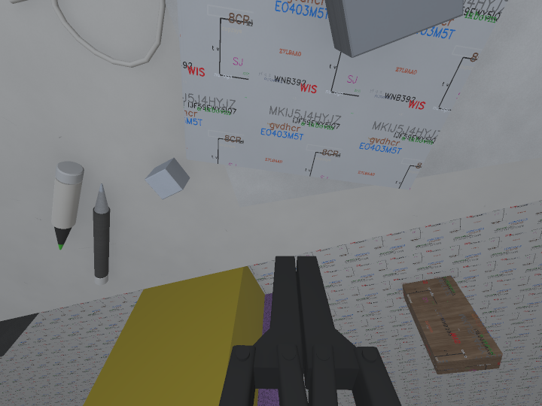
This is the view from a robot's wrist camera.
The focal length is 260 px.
Q: Can you confirm the marker located at column 101, row 237 lies to the right of the end effector? Reply YES or NO.
A: NO.
Q: Which way is the marker located at column 66, row 198, left or right of the gripper jaws?
A: Left.
Q: Are my fingertips within 30 cm of the block located at column 168, row 178? Reply YES or NO.
A: YES.
Q: Along the tool's pointing axis, how far past the tip is the marker located at column 66, row 198?
A: Roughly 8.9 cm.
Q: How far do the fingertips need to slide left or right to match up with the surface at column 306, row 183?
A: Right: 1.6 cm.
Q: Is the tool tip left of the surface at column 175, row 264? Reply YES or NO.
A: NO.
Q: The surface at column 523, row 196 on the left side of the tool? Reply YES or NO.
A: NO.
Q: Please report the distance between the lens and the marker located at column 101, row 237.
A: Roughly 24.8 cm.
